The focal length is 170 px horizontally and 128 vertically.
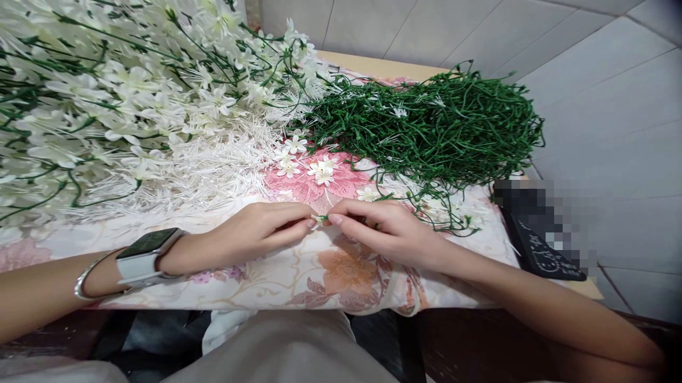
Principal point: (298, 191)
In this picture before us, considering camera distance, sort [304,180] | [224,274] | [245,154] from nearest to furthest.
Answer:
[224,274] → [245,154] → [304,180]

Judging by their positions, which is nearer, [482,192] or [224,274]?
[224,274]

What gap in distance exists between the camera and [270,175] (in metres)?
0.224

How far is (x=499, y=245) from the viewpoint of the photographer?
226mm

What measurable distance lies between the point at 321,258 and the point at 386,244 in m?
0.084

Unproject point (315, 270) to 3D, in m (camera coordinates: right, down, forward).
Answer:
(0.018, 0.114, 0.181)

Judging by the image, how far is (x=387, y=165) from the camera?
0.241m

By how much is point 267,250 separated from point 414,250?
0.118 metres

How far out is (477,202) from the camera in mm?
245

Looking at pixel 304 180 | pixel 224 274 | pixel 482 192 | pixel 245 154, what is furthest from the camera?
pixel 482 192

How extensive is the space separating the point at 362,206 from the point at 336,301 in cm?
13.6

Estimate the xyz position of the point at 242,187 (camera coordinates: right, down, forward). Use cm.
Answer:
(-7.0, -0.7, 20.9)

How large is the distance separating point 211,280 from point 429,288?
0.780 ft

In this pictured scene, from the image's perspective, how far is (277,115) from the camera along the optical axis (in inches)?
8.35

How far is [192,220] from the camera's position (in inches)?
7.52

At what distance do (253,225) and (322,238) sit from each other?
95 millimetres

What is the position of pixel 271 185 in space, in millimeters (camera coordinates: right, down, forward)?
(-35, -11, 218)

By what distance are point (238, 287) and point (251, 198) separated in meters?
0.123

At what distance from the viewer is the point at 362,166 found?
24.9 centimetres

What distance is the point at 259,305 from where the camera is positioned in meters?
0.167

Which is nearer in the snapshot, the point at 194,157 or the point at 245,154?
the point at 194,157

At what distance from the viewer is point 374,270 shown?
7.42 inches

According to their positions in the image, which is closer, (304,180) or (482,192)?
(304,180)
